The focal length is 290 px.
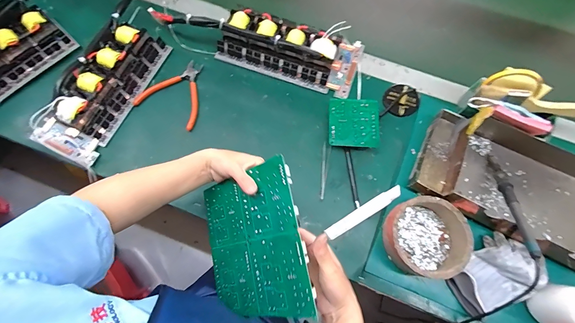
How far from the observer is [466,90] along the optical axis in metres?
0.584

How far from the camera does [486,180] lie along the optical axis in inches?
20.65

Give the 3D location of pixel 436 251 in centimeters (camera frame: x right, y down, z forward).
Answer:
(25.3, 15.2, 48.6)

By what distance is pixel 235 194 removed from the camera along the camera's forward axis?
407 millimetres

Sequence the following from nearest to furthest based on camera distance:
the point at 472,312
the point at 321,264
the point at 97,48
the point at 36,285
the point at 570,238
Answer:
the point at 36,285 < the point at 321,264 < the point at 472,312 < the point at 570,238 < the point at 97,48

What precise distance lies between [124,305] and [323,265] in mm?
195

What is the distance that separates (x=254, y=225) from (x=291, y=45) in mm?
364

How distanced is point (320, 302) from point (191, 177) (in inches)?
9.33

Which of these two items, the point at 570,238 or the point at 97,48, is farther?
the point at 97,48

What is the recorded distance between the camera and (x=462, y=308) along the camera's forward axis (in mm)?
460

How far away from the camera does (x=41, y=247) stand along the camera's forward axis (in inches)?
9.67

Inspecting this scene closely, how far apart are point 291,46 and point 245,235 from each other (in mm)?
373

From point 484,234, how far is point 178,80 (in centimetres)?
64.2

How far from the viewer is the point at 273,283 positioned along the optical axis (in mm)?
352

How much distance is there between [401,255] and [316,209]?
153 millimetres

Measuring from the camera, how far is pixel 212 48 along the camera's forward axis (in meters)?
0.615

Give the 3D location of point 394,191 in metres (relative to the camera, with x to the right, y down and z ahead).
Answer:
(0.193, 0.055, 0.517)

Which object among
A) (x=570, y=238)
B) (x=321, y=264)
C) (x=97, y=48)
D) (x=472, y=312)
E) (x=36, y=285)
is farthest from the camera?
(x=97, y=48)

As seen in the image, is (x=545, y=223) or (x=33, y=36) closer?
(x=545, y=223)

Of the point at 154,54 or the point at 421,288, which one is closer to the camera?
the point at 421,288

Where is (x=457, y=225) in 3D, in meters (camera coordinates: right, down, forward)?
(0.297, 0.113, 0.500)

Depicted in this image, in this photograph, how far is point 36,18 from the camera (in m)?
0.568

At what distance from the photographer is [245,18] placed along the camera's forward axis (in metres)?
0.599
